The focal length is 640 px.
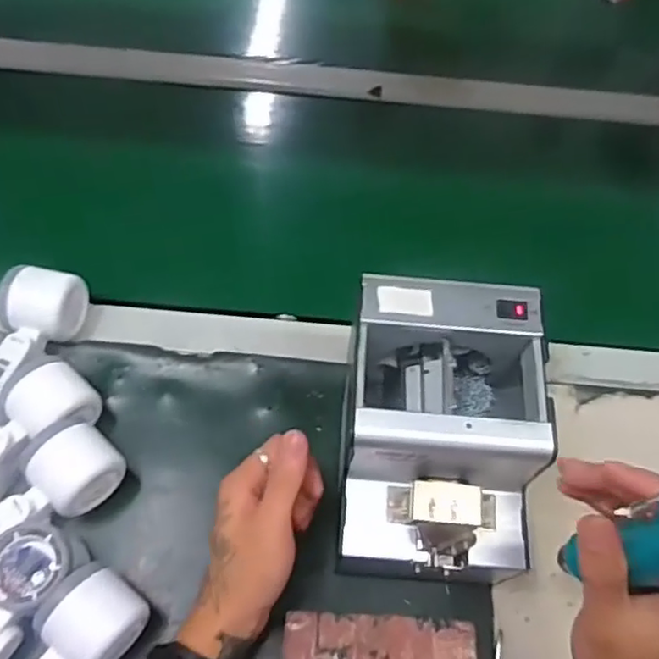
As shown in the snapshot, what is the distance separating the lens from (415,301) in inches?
16.67

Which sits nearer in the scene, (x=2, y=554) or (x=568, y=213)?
(x=2, y=554)

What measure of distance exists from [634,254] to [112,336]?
112.5 cm

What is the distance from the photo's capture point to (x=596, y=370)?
561 millimetres

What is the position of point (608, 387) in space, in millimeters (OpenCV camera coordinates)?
(241, 51, 546)

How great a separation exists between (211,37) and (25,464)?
0.816m

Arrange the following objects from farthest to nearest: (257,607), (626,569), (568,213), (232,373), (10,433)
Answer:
(568,213), (232,373), (10,433), (257,607), (626,569)

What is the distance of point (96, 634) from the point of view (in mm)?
406

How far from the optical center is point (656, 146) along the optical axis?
1198 mm

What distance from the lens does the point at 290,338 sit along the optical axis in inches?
22.23

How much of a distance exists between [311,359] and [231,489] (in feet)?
0.515

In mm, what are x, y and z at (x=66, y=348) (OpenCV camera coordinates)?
(-226, 17, 551)

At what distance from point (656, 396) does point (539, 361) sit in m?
0.206

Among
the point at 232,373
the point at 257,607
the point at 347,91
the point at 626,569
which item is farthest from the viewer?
the point at 347,91

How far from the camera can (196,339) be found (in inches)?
22.19

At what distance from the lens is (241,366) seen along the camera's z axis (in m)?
0.550

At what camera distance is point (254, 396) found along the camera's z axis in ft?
1.757

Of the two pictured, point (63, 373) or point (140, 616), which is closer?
point (140, 616)

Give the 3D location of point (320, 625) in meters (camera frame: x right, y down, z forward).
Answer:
(-0.006, 0.201, 0.423)

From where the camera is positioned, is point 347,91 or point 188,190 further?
point 188,190

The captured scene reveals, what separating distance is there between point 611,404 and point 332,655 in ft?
1.021

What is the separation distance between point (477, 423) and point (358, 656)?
0.177m

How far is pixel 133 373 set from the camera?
1.788ft
